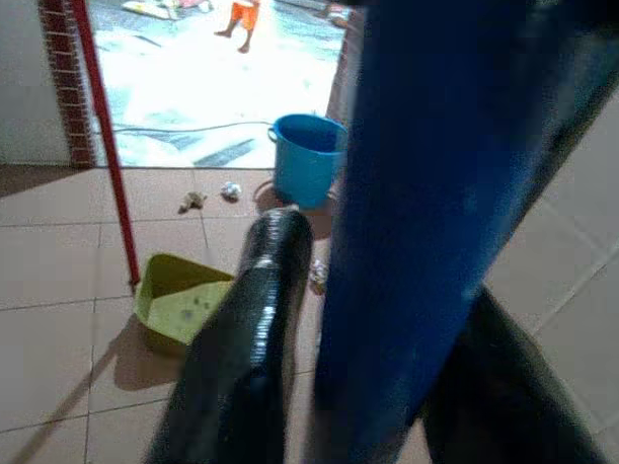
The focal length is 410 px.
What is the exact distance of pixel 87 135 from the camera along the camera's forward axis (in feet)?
4.249

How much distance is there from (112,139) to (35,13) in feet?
2.090

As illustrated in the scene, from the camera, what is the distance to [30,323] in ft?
3.055

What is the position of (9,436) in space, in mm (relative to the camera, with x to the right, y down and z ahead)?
(-556, 379, 777)

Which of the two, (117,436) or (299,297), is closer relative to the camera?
(299,297)

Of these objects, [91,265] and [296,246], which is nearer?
[296,246]

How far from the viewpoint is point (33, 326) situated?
0.927 m

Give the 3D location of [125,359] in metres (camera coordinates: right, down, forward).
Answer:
(-0.408, 0.282, 0.920)

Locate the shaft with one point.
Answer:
(428, 191)

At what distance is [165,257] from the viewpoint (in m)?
1.013

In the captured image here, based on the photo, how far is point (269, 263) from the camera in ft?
0.258

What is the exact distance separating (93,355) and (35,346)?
0.392 feet

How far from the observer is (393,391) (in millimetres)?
63

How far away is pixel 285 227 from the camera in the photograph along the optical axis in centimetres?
9.6

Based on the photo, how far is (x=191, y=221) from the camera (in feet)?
4.187

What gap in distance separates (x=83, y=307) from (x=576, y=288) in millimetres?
1071

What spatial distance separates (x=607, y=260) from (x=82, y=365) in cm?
105.9

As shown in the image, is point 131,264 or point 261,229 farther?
point 131,264
